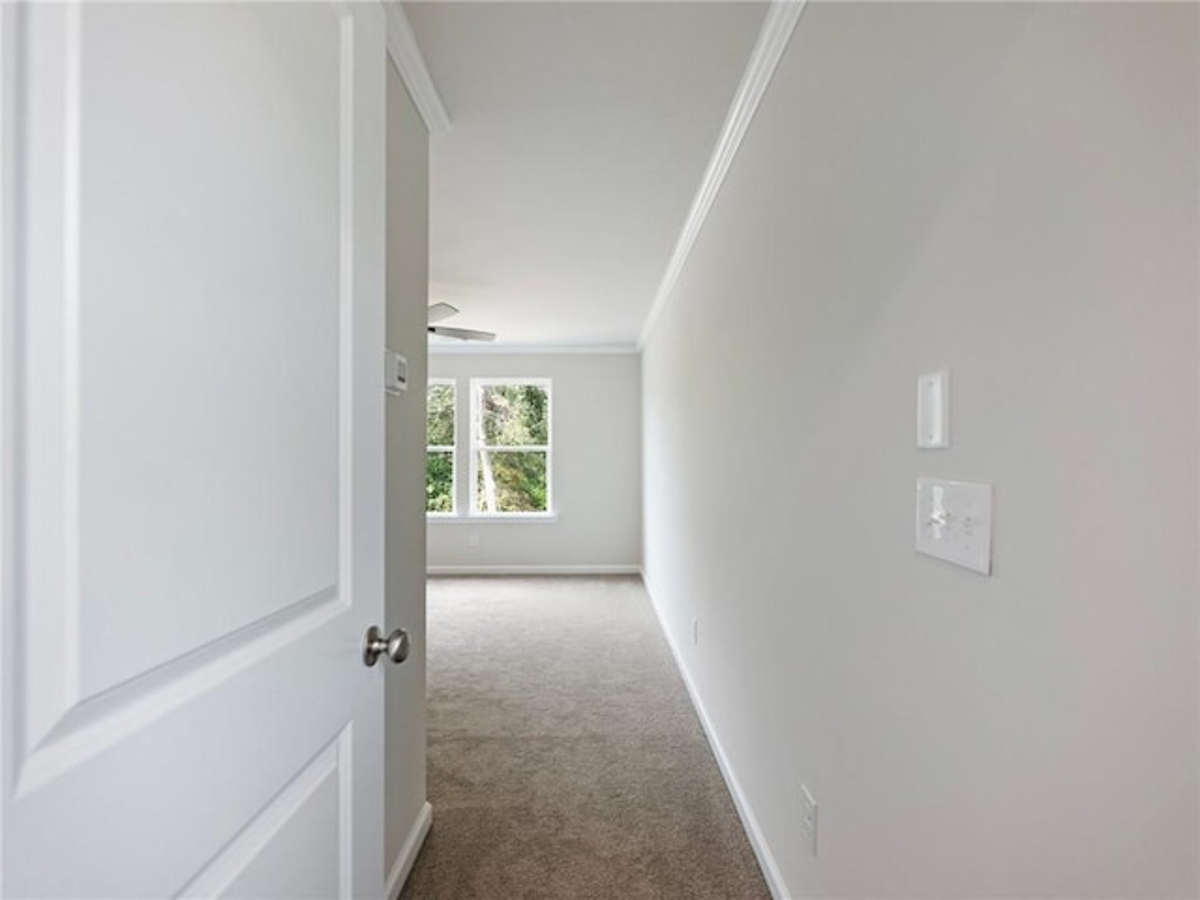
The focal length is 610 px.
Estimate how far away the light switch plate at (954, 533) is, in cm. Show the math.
Endpoints: (959, 481), (959, 567)
True span ~ 11.6 cm
Span in the image = 567 - 481 = 86 px
Distance from the camera = focal length * true span / span in the image = 610 * 11.6 / 86 = 82.3 cm
